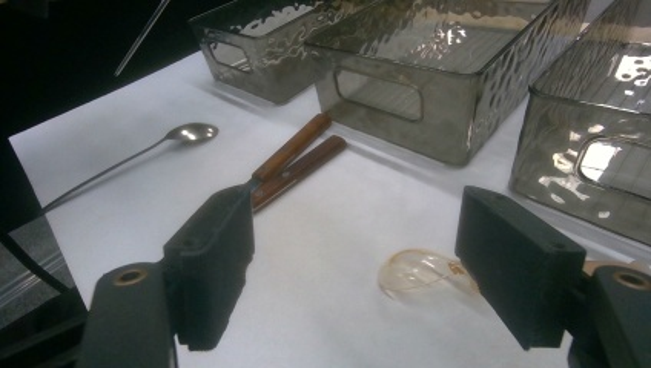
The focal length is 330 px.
Tell me how far into the scene the spot at pixel 633,115 sits, measured from the camera. Around 5.9 in.
Figure out whether the spot at pixel 56,69 or the spot at pixel 270,77 is nearer the camera. The spot at pixel 270,77.
Depth estimate for the spot at pixel 593,60, please. Around 10.0 in.
Checking: how far is the spot at pixel 54,224 from my camera right now? Around 11.4 in.
The spot at pixel 536,296 is how far from the camera? Around 2.7 in.
How far does the spot at pixel 65,203 lie from the point of view of this shot? Around 12.2 in.
